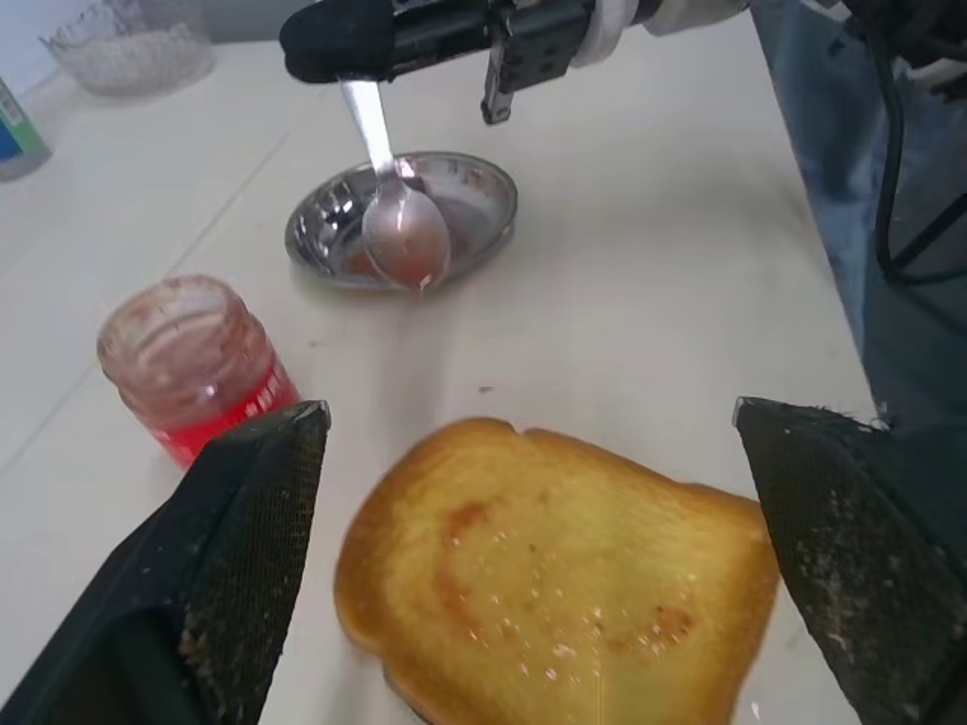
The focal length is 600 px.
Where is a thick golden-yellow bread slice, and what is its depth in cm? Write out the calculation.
Pixel: (532, 580)
Endpoints: (346, 536), (755, 653)
Size in pixels = √((755 − 346)² + (653 − 536)²) = 425 px
True size ≈ 13.8 cm
Depth = focal length × true size / size in pixels = 600 × 13.8 / 425 = 19.5 cm
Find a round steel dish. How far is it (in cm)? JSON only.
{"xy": [475, 195], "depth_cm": 37.4}
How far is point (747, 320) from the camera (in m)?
0.286
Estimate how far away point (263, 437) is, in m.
0.077
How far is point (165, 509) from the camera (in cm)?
6.4
